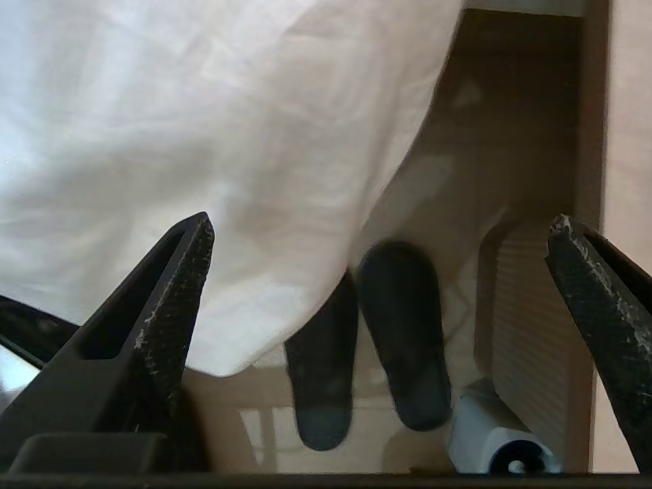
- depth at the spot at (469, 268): 630 mm
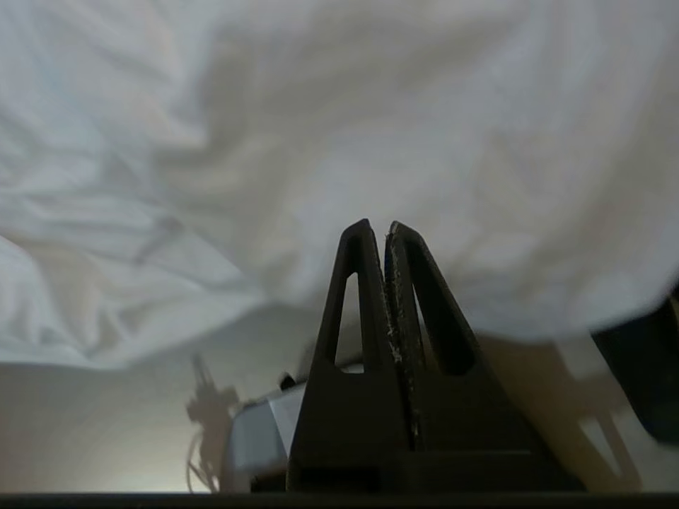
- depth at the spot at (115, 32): 249 mm
